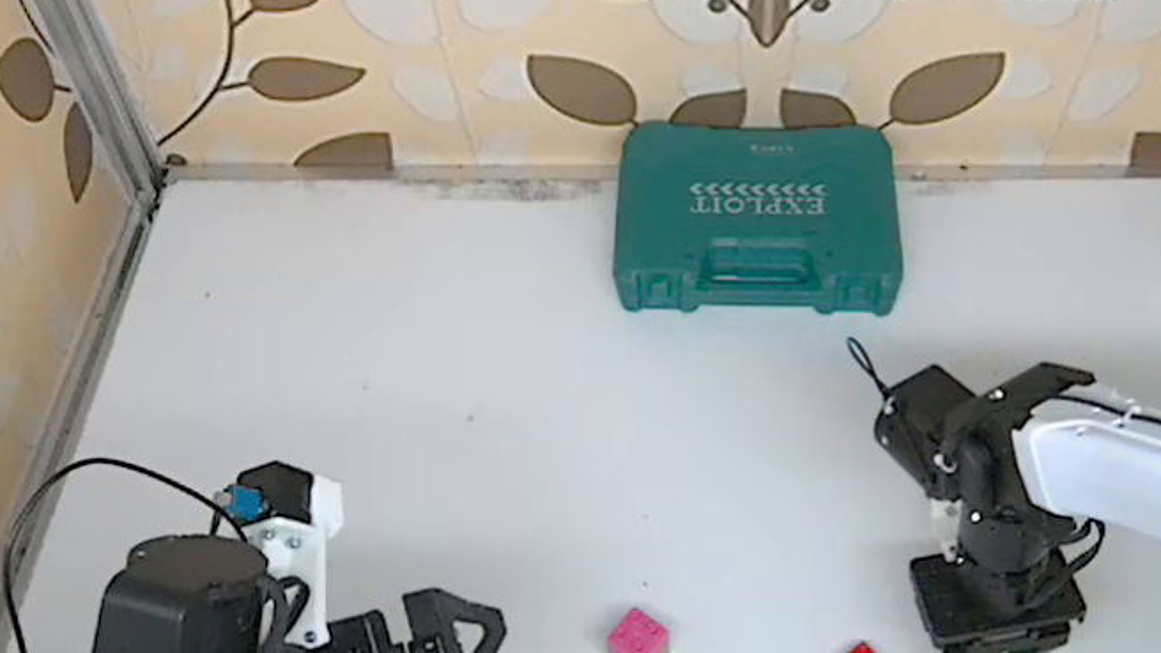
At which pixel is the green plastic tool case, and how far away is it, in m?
(708, 218), 1.141 m
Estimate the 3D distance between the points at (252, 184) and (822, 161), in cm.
53.5
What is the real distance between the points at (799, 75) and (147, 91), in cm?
59.9
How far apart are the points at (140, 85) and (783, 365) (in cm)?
67.7
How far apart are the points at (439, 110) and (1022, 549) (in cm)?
68.4
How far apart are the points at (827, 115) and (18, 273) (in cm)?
71.0
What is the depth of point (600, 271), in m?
1.134
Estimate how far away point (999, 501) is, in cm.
73.2
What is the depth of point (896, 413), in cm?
83.7
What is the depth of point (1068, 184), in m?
1.225
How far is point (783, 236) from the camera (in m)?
1.123
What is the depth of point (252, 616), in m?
0.545
